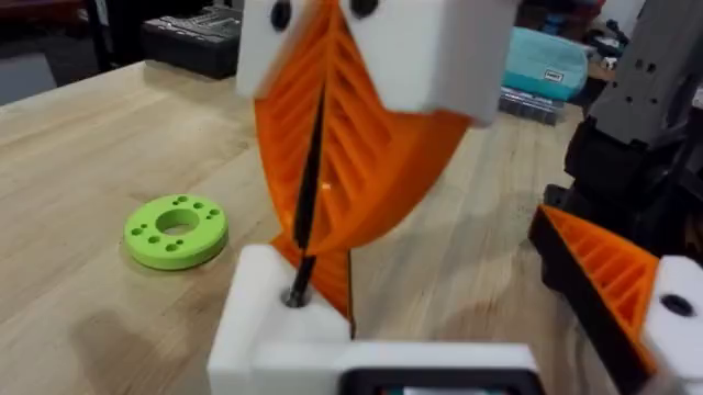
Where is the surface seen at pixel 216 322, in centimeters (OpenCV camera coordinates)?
(-10.5, 9.6, 31.8)

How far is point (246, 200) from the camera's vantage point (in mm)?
445

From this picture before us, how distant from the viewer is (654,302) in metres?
0.093

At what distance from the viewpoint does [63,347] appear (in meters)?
0.285

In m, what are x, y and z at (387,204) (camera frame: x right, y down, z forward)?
(0.012, 0.001, 0.128)

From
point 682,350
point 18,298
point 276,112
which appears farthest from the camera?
point 18,298

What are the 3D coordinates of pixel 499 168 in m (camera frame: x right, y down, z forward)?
(0.220, -0.048, 0.585)

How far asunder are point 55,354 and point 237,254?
0.499 ft

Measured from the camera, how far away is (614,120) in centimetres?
34.7

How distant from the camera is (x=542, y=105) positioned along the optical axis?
28.90 inches

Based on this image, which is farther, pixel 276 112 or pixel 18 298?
pixel 18 298

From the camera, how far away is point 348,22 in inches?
4.76

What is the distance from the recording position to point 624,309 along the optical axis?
9.5cm

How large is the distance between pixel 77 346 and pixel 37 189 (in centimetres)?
21.1

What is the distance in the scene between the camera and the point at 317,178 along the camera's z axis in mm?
145

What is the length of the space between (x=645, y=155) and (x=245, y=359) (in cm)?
37.0

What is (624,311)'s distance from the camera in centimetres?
9.5

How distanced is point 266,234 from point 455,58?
1.074 feet

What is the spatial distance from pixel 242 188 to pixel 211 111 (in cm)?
19.9

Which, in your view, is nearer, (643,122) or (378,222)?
(378,222)

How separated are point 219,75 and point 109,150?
0.261 m

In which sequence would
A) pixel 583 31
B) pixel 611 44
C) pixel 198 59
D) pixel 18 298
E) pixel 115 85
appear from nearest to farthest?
pixel 18 298, pixel 115 85, pixel 198 59, pixel 611 44, pixel 583 31

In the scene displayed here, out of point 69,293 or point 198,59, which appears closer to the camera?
point 69,293
